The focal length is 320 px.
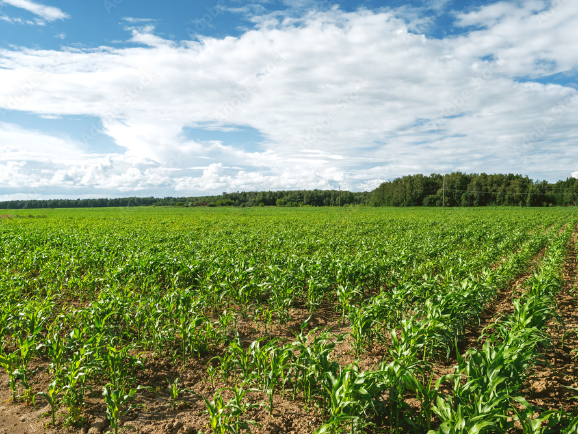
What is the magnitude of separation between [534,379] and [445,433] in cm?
259

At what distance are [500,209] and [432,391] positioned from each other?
72684 millimetres

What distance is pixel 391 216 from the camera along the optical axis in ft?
127

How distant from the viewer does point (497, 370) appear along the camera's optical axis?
9.53 ft

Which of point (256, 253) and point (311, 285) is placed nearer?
point (311, 285)

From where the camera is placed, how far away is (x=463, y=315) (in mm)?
5231

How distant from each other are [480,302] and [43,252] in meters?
11.9

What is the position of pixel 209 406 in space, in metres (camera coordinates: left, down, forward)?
(0.73, 1.75, 2.92)

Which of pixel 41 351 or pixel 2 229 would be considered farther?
pixel 2 229

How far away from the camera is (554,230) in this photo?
21329mm

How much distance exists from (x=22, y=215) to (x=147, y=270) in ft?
161

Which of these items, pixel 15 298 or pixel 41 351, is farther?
pixel 15 298

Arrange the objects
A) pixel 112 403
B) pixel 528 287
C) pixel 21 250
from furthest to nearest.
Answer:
pixel 21 250, pixel 528 287, pixel 112 403

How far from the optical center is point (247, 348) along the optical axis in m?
5.19

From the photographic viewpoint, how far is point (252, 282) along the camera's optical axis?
253 inches

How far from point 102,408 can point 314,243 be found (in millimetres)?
11184

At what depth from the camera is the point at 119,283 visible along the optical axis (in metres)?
6.86

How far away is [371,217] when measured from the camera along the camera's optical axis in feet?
115

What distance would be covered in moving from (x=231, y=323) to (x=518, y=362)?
4.50 meters

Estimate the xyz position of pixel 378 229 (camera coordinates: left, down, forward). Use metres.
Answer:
(-6.28, 0.88, 22.17)

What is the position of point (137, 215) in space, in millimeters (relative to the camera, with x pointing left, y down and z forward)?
(21658, -148, 45512)

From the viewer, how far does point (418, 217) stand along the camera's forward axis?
37947mm

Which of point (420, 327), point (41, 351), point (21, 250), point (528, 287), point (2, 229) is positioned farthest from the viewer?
point (2, 229)
